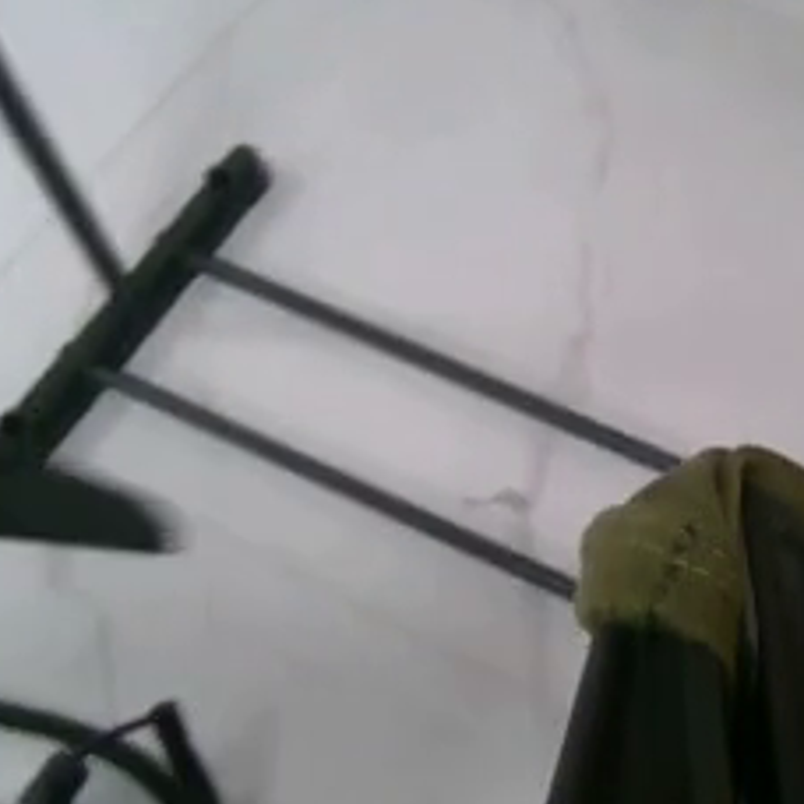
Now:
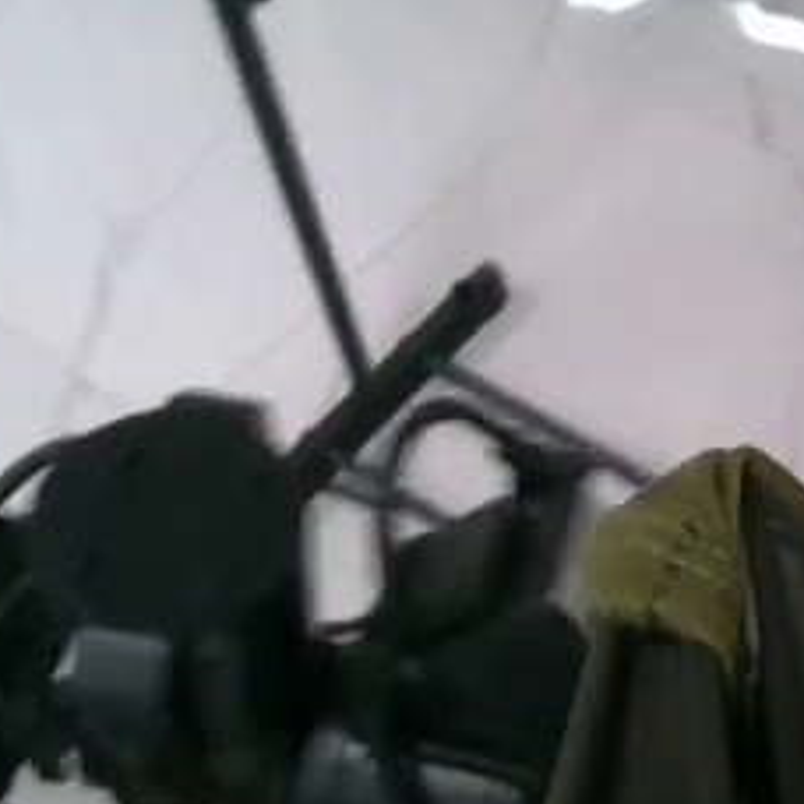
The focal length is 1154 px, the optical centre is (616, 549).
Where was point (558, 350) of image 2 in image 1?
[334, 234]
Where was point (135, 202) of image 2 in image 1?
out of view
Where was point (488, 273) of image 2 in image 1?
[244, 157]
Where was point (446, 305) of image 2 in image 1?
[201, 196]
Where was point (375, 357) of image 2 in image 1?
[129, 260]
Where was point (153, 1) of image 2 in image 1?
out of view
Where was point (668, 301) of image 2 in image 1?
[442, 170]
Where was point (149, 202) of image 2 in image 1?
out of view
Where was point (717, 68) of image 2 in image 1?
out of view
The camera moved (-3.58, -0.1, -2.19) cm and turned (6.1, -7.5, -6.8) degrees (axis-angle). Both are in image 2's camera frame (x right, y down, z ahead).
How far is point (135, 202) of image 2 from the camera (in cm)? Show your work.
Match in image 1: out of view, so can't triangulate
Estimated depth: about 132.9 cm
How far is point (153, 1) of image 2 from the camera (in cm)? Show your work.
Match in image 1: out of view, so can't triangulate
Estimated depth: about 151.4 cm
